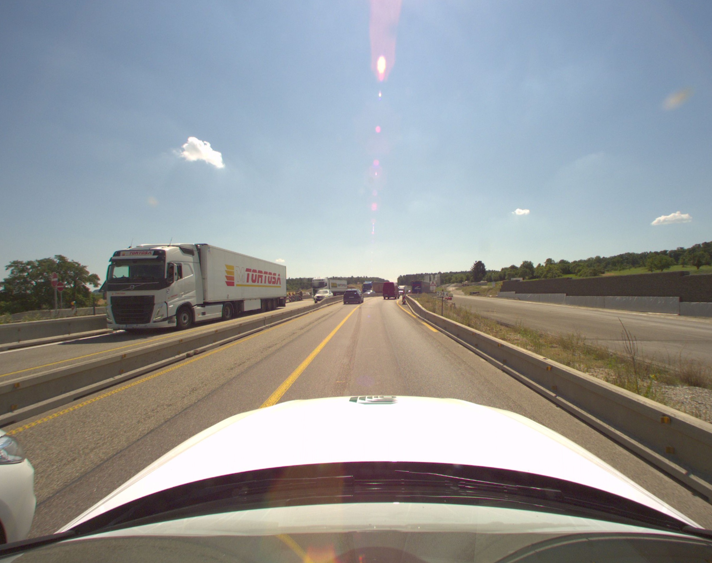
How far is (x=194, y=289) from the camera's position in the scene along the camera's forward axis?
1389cm

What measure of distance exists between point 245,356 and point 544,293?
6773 centimetres

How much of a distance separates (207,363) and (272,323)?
6.34 metres

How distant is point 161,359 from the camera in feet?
20.5

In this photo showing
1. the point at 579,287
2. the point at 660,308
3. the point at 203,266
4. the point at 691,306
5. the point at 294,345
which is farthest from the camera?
the point at 579,287

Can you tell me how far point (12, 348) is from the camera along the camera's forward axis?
31.5 feet

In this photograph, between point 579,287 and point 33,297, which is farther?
point 33,297

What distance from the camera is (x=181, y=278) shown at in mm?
12674

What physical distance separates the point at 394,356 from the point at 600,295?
5382cm

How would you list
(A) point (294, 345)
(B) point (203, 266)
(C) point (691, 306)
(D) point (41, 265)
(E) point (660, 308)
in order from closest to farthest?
(A) point (294, 345)
(B) point (203, 266)
(C) point (691, 306)
(E) point (660, 308)
(D) point (41, 265)

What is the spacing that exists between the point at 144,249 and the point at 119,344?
5.14m

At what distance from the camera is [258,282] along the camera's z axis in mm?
21316

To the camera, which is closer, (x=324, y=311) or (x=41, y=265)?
(x=324, y=311)

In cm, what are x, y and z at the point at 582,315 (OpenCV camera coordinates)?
(2463, 365, 3012)

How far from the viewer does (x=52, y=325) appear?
10.8 metres

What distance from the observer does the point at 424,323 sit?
12.6m

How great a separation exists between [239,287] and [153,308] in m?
6.06

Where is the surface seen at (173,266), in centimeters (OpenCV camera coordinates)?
(-772, -60, 1261)

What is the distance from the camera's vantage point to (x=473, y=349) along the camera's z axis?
685 cm

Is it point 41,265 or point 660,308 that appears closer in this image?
point 660,308

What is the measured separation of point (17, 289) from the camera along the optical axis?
171 ft

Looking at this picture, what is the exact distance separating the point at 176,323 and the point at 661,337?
27102 millimetres

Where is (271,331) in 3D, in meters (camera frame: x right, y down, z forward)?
(-3.24, 1.90, 11.24)
